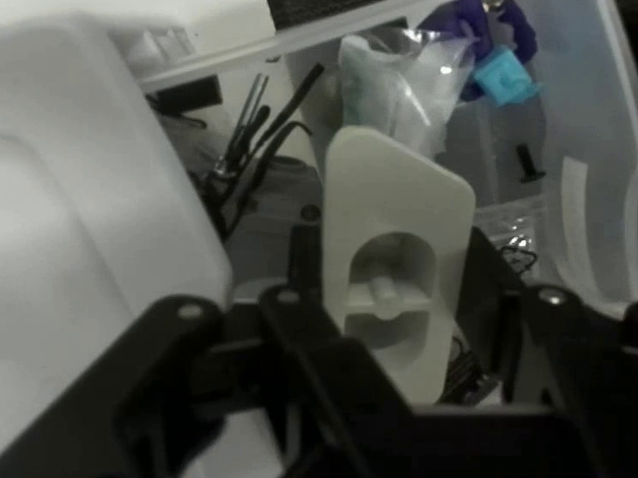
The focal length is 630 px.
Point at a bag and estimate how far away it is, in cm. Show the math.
Position in the image: (409, 91)
Edge pixels: (339, 58), (456, 102)
Apparent size = sqrt((456 - 339)^2 + (102 - 58)^2) = 125 px
True size ≈ 3.4 cm
Distance from the camera = focal length * true size / apparent size = 630 * 3.4 / 125 = 17.1 cm
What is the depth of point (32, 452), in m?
0.08
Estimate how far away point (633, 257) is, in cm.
15.5
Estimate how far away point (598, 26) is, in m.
0.14
